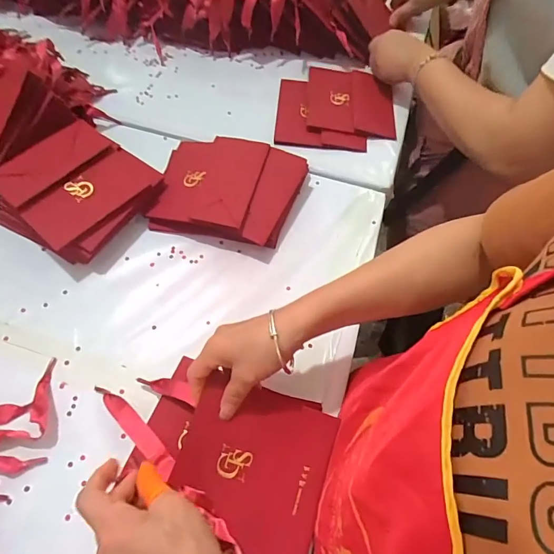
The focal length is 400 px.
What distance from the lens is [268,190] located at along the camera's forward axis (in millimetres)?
520

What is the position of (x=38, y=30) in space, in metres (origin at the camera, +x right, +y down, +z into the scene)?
(-0.414, -0.429, 0.689)

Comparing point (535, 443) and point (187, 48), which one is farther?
point (187, 48)

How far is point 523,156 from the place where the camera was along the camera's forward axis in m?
0.439

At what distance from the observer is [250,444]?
1.229 ft

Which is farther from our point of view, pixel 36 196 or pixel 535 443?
pixel 36 196

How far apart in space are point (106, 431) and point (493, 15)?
0.644 meters

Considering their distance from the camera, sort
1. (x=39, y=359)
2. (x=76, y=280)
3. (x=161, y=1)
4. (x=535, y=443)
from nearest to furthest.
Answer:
(x=535, y=443)
(x=39, y=359)
(x=76, y=280)
(x=161, y=1)

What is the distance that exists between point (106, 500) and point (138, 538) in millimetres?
38

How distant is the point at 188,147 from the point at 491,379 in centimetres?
50.9

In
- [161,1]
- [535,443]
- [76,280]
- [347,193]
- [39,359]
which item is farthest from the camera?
[161,1]

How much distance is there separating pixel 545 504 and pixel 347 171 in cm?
50.0

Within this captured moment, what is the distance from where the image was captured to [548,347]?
0.158m

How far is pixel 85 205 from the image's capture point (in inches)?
18.83

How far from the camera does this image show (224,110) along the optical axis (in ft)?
2.087

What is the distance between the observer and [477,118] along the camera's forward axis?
464mm

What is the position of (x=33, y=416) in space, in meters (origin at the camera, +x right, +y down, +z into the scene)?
(-0.247, 0.142, 0.404)

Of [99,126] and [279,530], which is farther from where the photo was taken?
[99,126]

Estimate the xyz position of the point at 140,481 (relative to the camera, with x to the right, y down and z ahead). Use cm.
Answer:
(-10.4, 15.6, 30.3)

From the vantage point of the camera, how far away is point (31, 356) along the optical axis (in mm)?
447

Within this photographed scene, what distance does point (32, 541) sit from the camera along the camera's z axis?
0.375 meters

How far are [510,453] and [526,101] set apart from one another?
420mm

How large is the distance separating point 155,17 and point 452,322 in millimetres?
682
